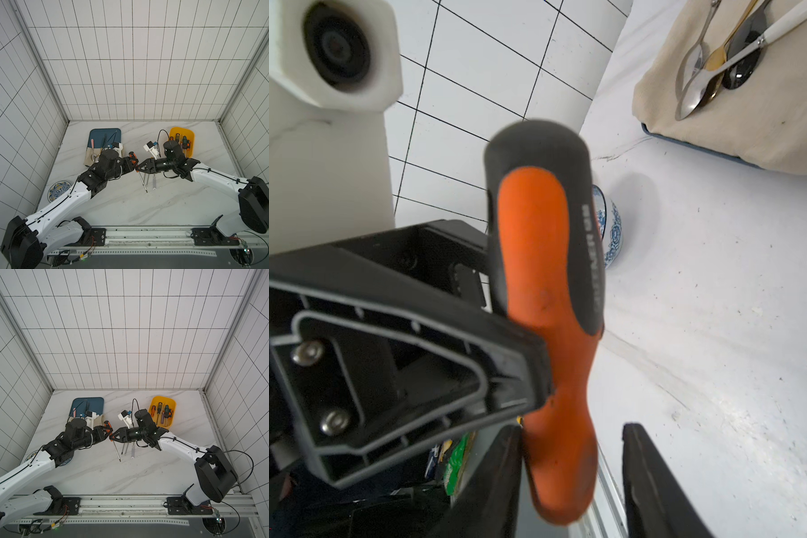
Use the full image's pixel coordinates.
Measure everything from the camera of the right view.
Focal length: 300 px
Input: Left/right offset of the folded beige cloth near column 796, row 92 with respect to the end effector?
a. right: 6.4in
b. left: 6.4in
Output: a
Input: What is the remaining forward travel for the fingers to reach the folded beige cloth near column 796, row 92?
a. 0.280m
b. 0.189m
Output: b
